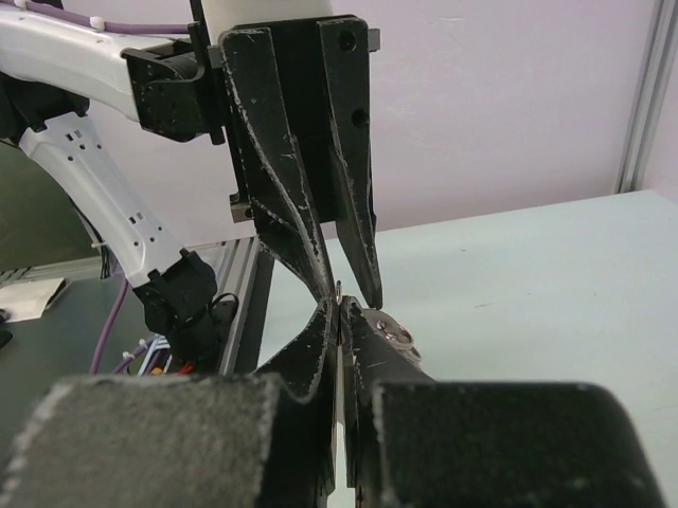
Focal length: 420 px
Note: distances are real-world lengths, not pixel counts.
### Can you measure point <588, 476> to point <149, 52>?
Just about 0.353 m.

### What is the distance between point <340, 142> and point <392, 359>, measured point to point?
0.116 m or so.

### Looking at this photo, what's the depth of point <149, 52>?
0.298 m.

